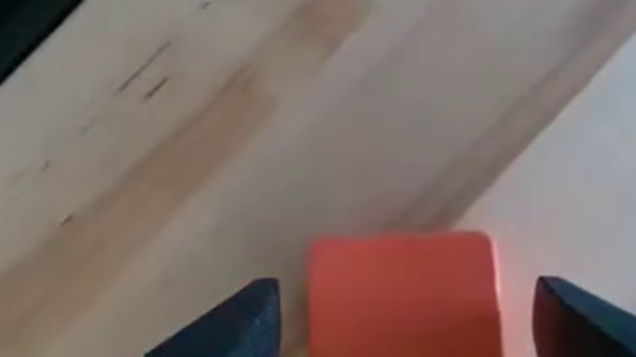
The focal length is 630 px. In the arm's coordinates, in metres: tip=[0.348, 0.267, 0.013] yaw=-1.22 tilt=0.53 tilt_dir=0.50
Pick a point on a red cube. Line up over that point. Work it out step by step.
Red cube: pixel (404, 327)
Where the gripper would land: (414, 303)
Error right in the image ~ -0.002 m
Error up in the image ~ -0.003 m
Image right, in the arm's axes = (cos(yaw), sin(yaw)) = (cos(-1.22), sin(-1.22)) = (0.344, -0.939)
Image up, in the arm's axes = (-sin(yaw), cos(yaw)) = (0.939, 0.344)
Move = error right * image right + error up * image up = -0.002 * (0.344, -0.939) + (-0.003) * (0.939, 0.344) = (-0.004, 0.001) m
New position = tip + move = (0.348, 0.267) + (-0.004, 0.001) = (0.344, 0.268) m
Distance to move = sqrt((-0.004)**2 + 0.001**2) = 0.004 m
Lined up before moving (within 0.02 m)? 0.004 < 0.02, so yes
